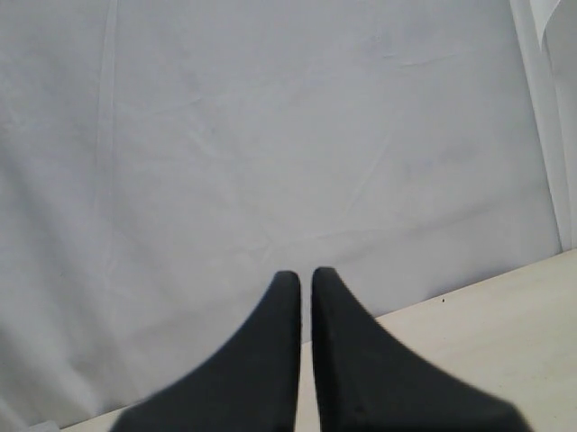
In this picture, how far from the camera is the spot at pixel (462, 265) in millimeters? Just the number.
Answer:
686
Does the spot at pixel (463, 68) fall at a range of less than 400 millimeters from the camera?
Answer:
no
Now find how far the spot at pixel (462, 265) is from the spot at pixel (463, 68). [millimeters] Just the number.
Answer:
291
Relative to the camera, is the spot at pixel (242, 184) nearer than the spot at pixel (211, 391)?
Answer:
no
